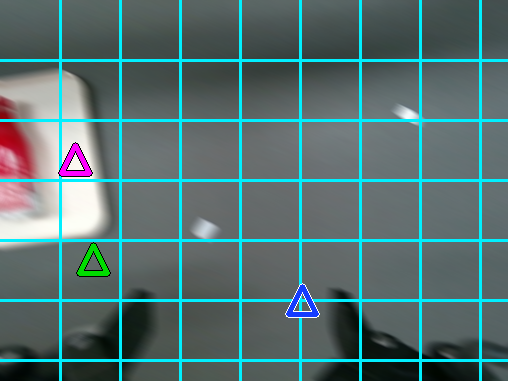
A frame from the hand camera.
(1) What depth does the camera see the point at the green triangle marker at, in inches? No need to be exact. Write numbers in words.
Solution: twenty inches
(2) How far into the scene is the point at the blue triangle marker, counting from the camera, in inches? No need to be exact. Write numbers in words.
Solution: twenty inches
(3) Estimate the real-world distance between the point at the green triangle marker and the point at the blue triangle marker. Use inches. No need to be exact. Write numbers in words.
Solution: fourteen inches
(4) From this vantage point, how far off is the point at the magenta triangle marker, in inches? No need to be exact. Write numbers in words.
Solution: twenty inches
